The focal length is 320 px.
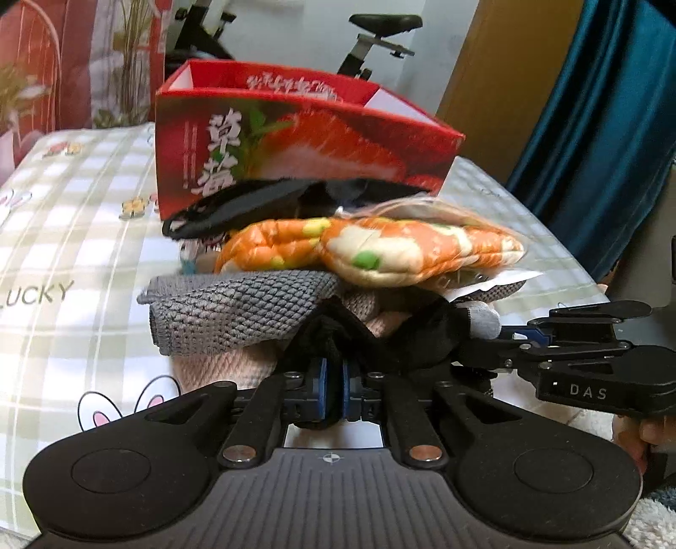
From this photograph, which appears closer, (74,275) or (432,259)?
(432,259)

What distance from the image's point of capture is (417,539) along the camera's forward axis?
0.04m

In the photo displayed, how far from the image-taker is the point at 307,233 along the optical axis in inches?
6.47

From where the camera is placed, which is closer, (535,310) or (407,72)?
(535,310)

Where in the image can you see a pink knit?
[220,372]

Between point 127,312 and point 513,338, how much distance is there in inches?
10.76

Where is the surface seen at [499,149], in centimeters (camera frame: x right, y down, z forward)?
(51.0, -41.4, 80.3)

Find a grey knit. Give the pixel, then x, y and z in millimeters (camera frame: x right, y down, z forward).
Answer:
[237, 308], at (-39, 10, 126)

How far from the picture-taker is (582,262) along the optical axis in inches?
25.56

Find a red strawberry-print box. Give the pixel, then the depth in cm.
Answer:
[296, 144], 26.0 cm

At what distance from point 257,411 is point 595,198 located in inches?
35.85

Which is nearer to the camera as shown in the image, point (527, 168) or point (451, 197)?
point (451, 197)

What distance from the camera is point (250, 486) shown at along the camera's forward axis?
0.05 m

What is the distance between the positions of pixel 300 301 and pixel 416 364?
91 millimetres

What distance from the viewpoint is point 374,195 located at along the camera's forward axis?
0.705 feet

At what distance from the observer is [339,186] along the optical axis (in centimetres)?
20.8

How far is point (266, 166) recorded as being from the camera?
0.877ft

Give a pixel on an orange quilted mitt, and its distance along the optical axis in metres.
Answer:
(380, 249), 0.131 metres

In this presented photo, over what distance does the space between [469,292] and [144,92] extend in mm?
1008

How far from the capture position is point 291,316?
13.4 cm

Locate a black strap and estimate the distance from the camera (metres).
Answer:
[237, 207], 0.204 metres

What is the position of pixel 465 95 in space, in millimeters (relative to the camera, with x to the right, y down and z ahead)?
(366, -521, 699)
